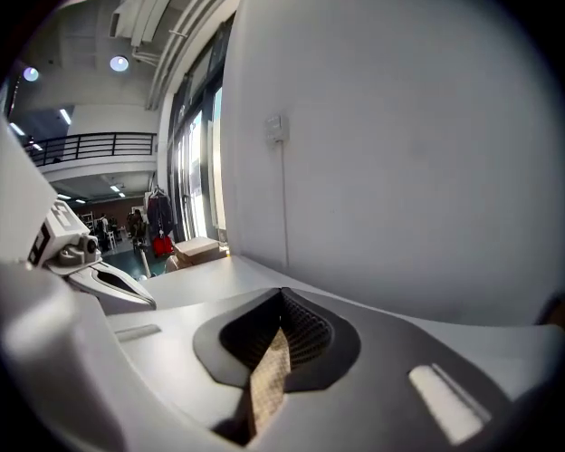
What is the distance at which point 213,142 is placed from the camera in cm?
136.6

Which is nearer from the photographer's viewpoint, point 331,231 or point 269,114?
point 331,231

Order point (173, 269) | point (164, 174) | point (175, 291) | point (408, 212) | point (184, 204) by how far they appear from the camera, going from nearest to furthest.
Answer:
point (408, 212)
point (175, 291)
point (173, 269)
point (184, 204)
point (164, 174)

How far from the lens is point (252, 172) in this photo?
1.758ft

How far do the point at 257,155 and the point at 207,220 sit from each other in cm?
133.9

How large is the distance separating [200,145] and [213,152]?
0.614 ft

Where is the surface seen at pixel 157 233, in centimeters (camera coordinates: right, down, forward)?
(-271.8, 16.9, 234.7)

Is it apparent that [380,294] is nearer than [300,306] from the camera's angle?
No

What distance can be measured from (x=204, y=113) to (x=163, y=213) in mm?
2307

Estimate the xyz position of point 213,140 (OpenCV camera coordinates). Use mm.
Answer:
(-822, -1008, 1360)

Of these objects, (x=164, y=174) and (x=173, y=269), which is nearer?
(x=173, y=269)

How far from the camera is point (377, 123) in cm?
24.9

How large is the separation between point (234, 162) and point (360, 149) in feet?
1.763

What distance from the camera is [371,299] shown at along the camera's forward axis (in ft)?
1.047

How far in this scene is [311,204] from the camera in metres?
0.406

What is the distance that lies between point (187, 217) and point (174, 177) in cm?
122.7

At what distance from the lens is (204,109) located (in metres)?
1.231

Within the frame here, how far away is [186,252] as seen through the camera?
577 millimetres

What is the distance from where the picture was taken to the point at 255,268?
0.526m

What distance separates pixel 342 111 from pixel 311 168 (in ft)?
0.617

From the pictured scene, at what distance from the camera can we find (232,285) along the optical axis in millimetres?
401

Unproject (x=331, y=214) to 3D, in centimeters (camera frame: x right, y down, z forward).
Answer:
(13.9, -3.3, 37.1)

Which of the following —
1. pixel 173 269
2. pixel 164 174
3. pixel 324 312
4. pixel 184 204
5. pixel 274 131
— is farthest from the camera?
pixel 164 174
